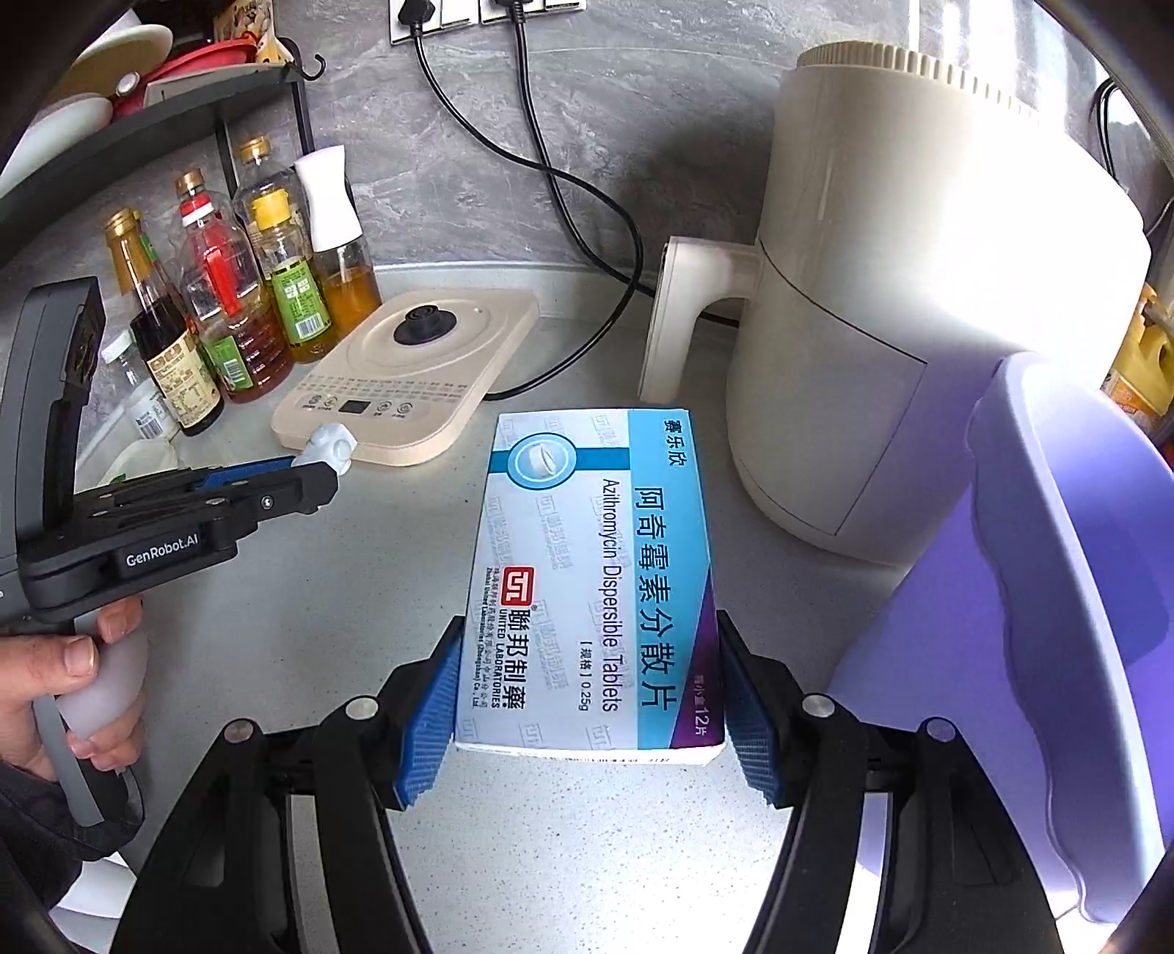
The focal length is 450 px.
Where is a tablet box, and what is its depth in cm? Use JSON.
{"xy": [587, 573], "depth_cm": 11.4}
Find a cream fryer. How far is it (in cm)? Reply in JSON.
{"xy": [916, 315], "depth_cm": 12.2}
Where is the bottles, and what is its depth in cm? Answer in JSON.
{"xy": [227, 293], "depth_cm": 27.1}
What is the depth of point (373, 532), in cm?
25.3
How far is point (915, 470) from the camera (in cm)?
16.3
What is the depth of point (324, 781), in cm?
5.2
